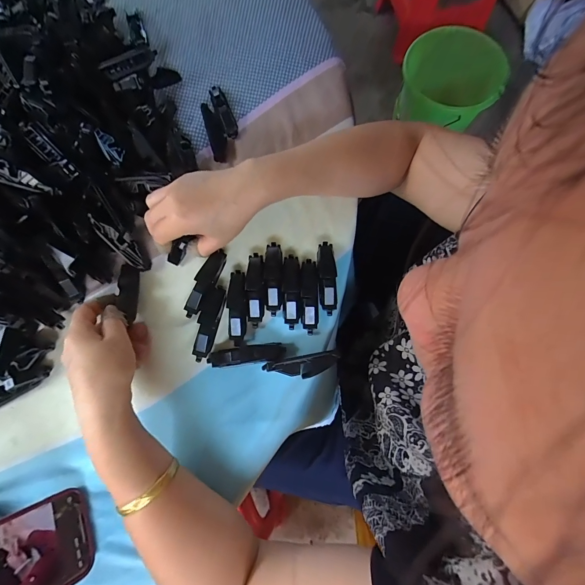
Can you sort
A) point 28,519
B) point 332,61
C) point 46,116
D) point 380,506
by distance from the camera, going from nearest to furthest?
point 380,506 → point 28,519 → point 46,116 → point 332,61

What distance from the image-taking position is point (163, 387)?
0.331m

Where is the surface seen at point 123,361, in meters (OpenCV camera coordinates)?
(-0.147, 0.060, 0.277)

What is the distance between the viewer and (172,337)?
1.123 feet

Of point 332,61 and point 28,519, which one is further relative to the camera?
point 332,61

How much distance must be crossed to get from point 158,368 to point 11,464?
16.9 cm

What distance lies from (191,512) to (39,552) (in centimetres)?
13.9

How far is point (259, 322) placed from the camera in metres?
0.347

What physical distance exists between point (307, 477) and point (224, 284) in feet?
1.360

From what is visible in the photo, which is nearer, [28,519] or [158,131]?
[28,519]

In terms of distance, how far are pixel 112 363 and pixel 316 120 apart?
1.185 feet

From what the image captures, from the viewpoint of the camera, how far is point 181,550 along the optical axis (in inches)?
9.94

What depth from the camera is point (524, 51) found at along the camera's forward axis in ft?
5.047

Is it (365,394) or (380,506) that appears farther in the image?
(365,394)

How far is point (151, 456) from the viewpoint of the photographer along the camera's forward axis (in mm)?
270

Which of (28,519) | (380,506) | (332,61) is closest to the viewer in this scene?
(380,506)

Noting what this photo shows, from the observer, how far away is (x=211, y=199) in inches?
11.68

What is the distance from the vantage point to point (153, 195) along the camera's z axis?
1.069 feet

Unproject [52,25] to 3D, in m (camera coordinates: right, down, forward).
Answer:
(-0.280, -0.312, 0.367)

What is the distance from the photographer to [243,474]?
0.317 m

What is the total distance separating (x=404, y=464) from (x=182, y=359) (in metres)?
0.233

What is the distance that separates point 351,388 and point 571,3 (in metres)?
1.973

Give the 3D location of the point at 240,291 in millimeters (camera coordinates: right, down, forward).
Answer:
(-56, -2, 346)
